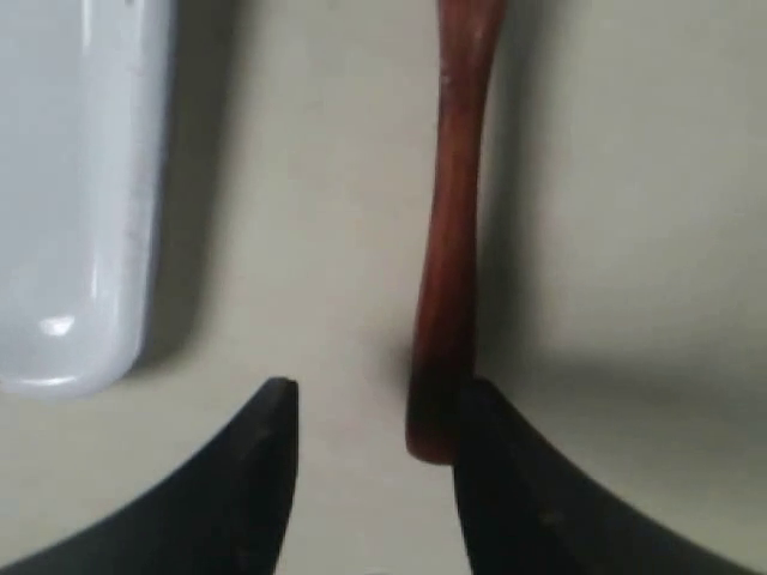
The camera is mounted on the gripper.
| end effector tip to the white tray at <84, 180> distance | 0.080 m. |
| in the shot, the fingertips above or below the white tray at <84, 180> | Below. |
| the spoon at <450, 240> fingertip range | 0.039 m. |
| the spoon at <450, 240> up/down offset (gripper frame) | 0.036 m up. |
